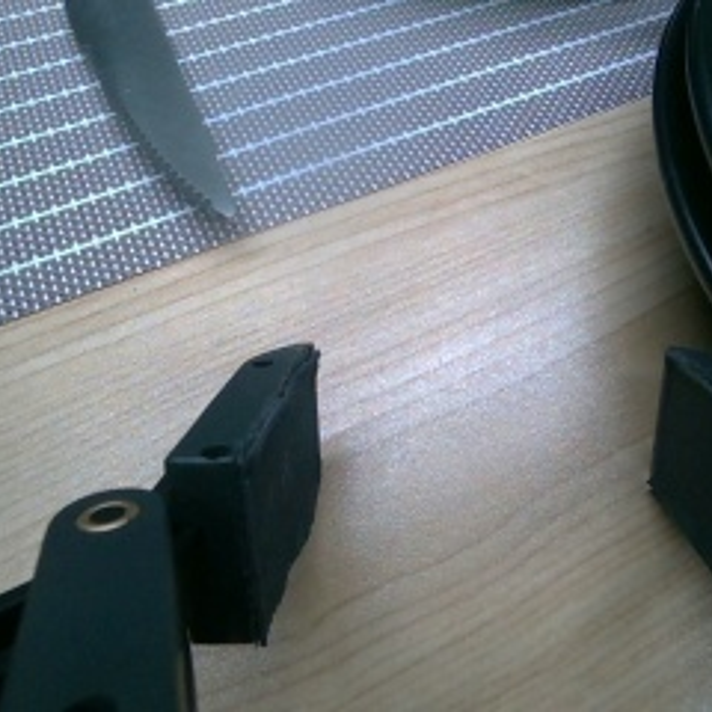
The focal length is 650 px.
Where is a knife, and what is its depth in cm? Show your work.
Location: (149, 84)
Opposite edges: (123, 120), (185, 89)
Span in pixels = √((185 − 123)² + (120 − 89)²) = 69 px
Real span ≈ 1.7 cm
Depth = focal length × real span ÷ span in pixels = 650 × 1.7 ÷ 69 = 16.0 cm
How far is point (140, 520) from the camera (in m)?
0.06
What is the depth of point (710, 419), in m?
0.08
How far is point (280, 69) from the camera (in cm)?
16.0
